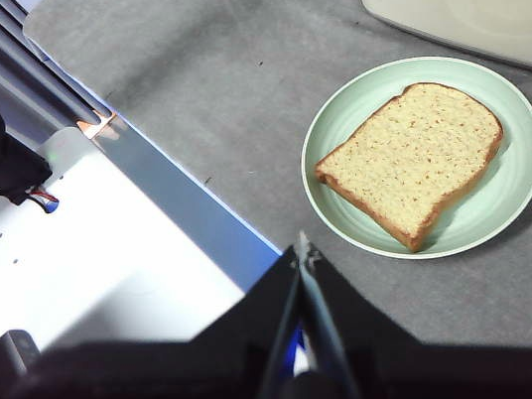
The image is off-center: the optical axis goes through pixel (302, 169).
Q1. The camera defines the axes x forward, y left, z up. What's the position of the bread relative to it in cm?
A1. (37.7, -10.4, 1.9)

